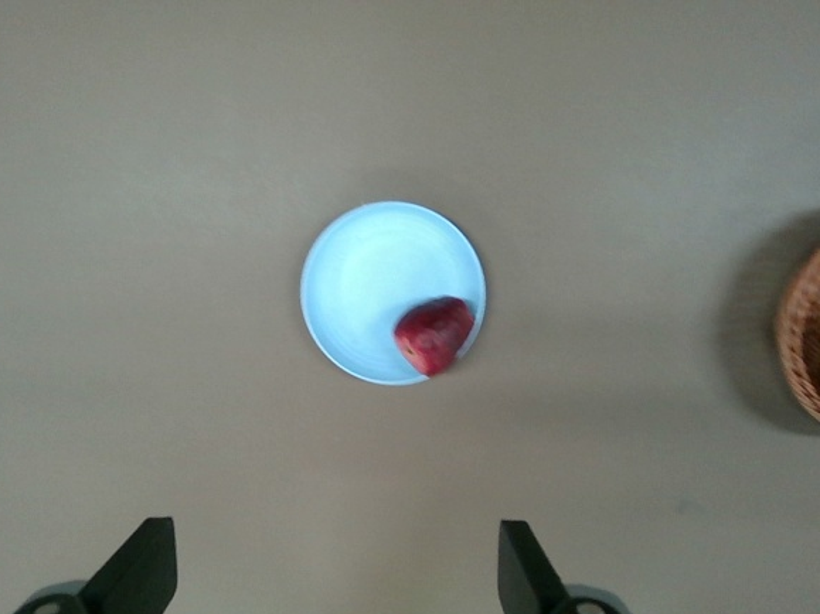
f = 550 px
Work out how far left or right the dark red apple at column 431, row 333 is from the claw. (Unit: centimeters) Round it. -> right by 7 centimeters
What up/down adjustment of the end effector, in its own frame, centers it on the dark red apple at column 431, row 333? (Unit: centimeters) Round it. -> up by 4 centimeters
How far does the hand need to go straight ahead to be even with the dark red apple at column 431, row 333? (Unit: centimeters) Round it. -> 40 centimeters
